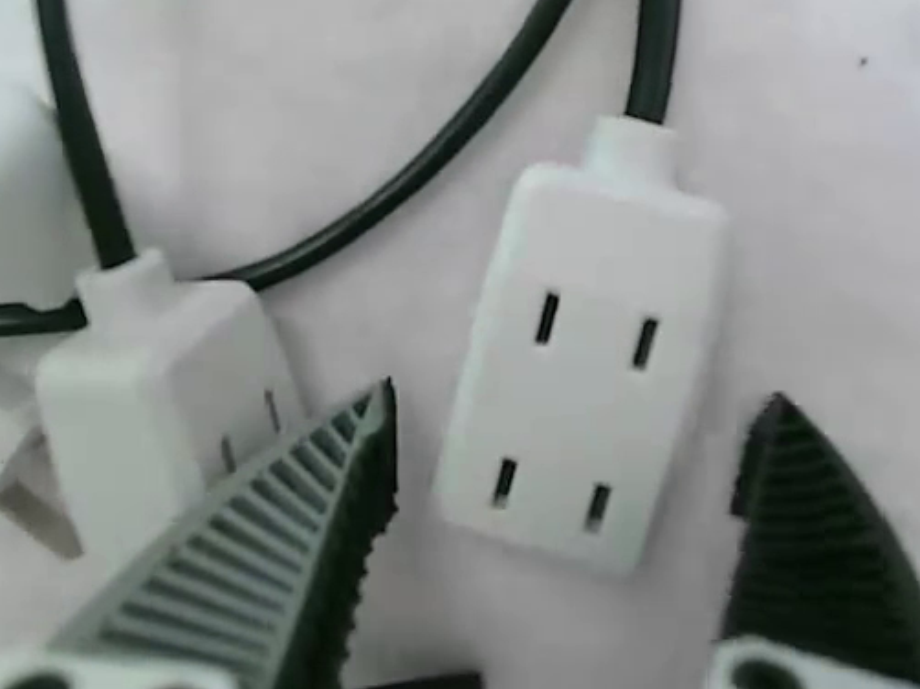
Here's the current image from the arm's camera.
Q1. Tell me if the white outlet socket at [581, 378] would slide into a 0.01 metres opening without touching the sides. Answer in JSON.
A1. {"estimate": false}

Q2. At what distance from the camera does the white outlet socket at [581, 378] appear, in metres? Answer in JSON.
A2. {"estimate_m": 0.099}

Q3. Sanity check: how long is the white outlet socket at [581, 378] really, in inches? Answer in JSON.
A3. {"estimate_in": 2.1}

